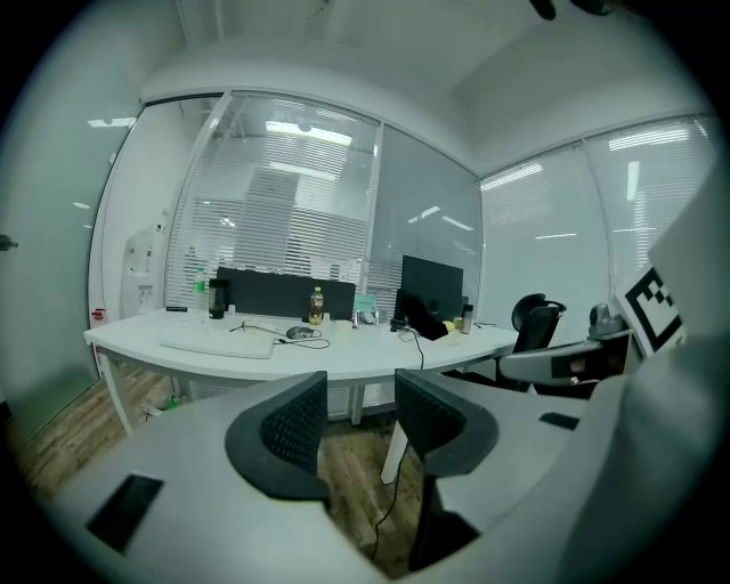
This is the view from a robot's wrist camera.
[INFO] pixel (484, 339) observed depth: 91.7 centimeters
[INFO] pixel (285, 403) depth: 7.0 centimeters
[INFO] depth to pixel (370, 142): 110.2 centimeters
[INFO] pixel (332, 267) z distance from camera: 106.3 centimeters
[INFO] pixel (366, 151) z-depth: 110.0 centimeters
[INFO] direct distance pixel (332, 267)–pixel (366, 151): 94.1 centimeters
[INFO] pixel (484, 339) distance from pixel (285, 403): 117.5 centimeters
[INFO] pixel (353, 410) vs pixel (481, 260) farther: pixel (481, 260)
